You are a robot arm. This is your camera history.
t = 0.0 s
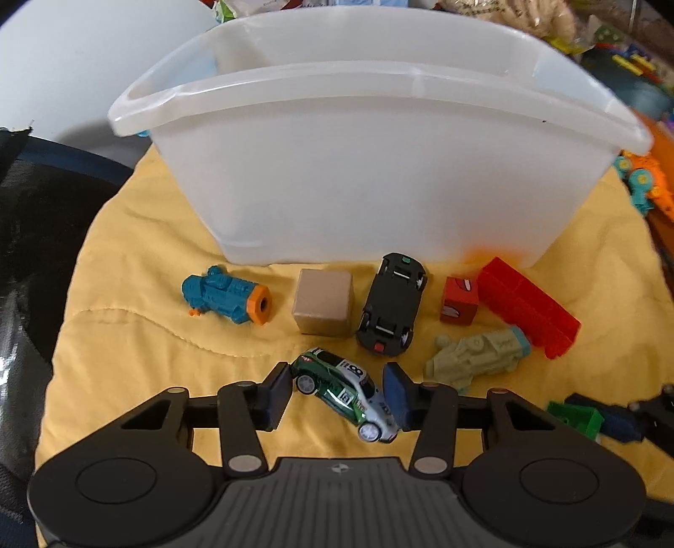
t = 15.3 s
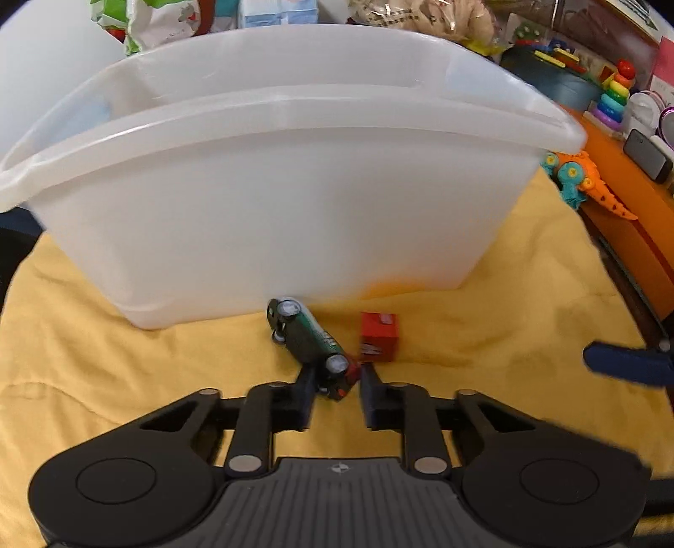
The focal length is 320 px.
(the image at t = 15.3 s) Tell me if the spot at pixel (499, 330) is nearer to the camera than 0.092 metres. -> nope
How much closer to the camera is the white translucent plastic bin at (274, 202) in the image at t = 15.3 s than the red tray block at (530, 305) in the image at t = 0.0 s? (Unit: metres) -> 0.049 metres
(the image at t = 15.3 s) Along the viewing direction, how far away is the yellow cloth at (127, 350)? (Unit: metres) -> ~0.165 metres
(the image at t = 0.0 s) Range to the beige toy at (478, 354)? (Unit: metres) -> ~0.164 metres
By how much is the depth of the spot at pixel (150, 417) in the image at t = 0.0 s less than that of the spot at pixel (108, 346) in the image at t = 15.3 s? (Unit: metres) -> 0.087 metres
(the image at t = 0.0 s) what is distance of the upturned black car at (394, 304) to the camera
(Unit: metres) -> ~0.180 metres
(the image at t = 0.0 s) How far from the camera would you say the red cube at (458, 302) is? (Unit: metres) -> ~0.174 metres
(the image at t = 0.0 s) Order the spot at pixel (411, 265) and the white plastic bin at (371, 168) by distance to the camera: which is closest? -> the white plastic bin at (371, 168)
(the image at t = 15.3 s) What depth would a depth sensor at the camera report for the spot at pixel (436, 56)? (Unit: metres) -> ~0.185 metres
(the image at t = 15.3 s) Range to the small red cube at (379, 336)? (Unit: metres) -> ~0.168 metres
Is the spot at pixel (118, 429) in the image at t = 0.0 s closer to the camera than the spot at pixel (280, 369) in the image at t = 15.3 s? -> yep
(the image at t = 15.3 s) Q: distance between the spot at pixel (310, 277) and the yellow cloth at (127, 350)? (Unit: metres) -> ~0.126 metres
